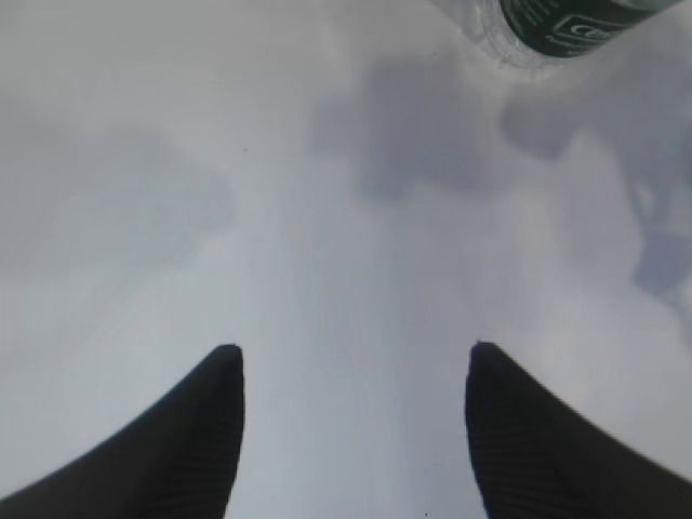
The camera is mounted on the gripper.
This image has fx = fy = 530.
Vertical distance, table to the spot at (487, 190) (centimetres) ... 0.0
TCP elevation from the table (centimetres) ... 12.5
